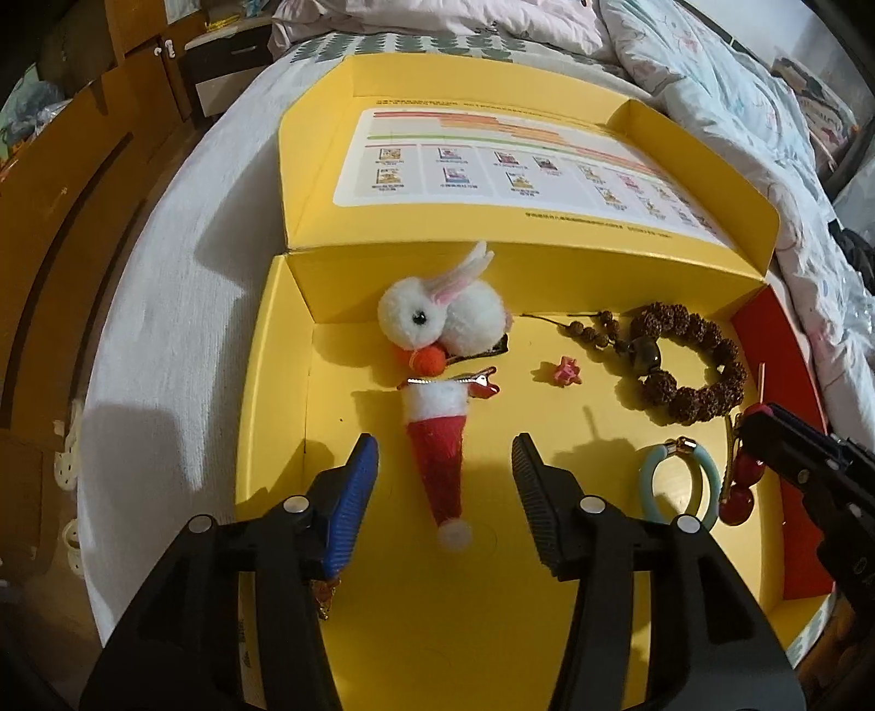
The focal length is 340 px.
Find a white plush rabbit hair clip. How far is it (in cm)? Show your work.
Position in the image: (454, 309)
Endpoints: (391, 341), (494, 290)
Apparent span = √((494 − 391)² + (341 − 290)²) = 115 px
True span ≈ 5.0 cm
Depth = focal length × true span ÷ apparent span = 340 × 5.0 ÷ 115 = 14.8 cm
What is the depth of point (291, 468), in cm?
12.4
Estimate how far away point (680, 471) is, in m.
0.14
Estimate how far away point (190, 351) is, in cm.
14.8
